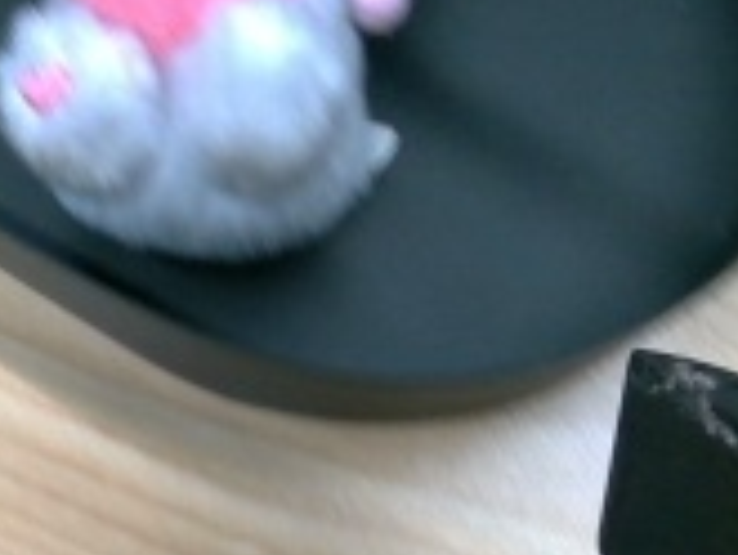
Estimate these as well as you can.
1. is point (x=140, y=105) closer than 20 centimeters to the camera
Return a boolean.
True
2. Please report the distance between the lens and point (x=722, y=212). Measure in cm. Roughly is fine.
About 19 centimeters.
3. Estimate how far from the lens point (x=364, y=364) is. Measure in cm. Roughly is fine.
Roughly 17 centimeters from the viewpoint.
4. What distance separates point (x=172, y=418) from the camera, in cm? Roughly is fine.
Close to 16 centimeters.
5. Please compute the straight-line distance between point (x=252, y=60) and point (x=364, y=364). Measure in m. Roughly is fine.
Straight line: 0.06 meters.
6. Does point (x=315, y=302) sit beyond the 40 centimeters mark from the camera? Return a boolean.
False
